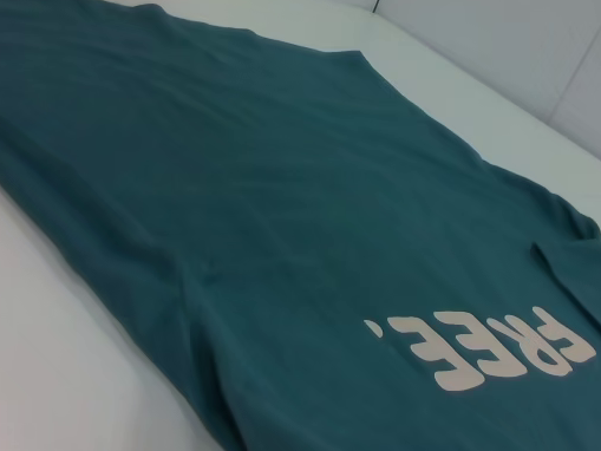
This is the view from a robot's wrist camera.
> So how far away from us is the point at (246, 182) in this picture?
46.7 centimeters
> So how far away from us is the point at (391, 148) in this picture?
64.9 centimeters
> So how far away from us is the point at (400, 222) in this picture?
50.9 centimeters
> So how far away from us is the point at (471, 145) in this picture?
76.5 centimeters
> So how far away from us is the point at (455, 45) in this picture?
113.2 centimeters
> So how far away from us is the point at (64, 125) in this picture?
43.6 centimeters
